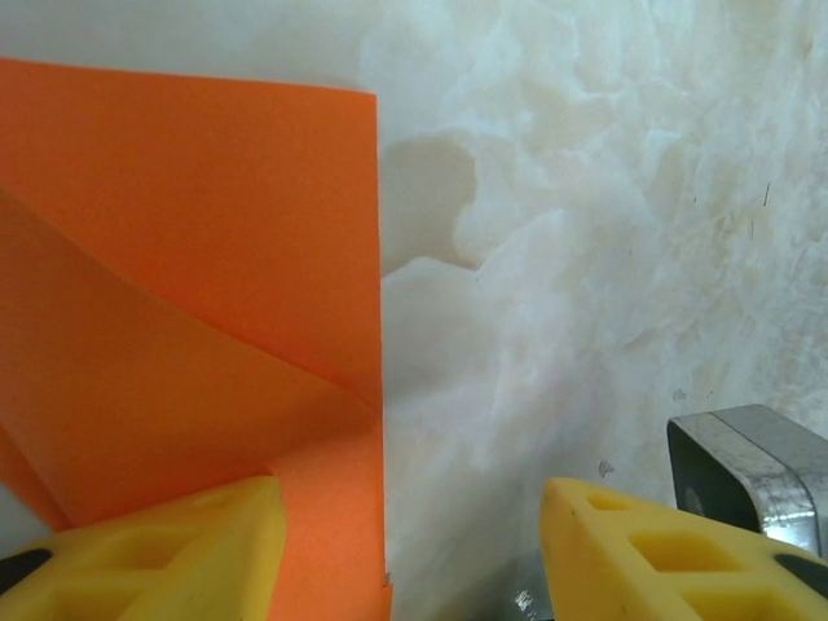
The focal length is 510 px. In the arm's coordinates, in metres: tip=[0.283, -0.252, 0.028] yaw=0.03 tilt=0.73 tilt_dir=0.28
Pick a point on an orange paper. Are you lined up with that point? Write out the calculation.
Orange paper: at (190, 238)
Where the gripper would land, going straight down: (368, 470)
Error right in the picture ≈ -0.029 m
Error up in the picture ≈ 0.049 m
Picture right, in the arm's axes = (cos(yaw), sin(yaw)) = (cos(0.03), sin(0.03)) = (1.000, 0.030)
Picture up, in the arm's axes = (-sin(yaw), cos(yaw)) = (-0.030, 1.000)
Move = error right * picture right + error up * picture up = -0.029 * (1.000, 0.030) + 0.049 * (-0.030, 1.000) = (-0.030, 0.048) m
Goal = tip + move = (0.283, -0.252) + (-0.030, 0.048) = (0.253, -0.204) m
Length of the move = sqrt((-0.030)^2 + 0.048^2) = 0.057 m
Lined up (within 0.02 m)? 0.057 >= 0.02, so no
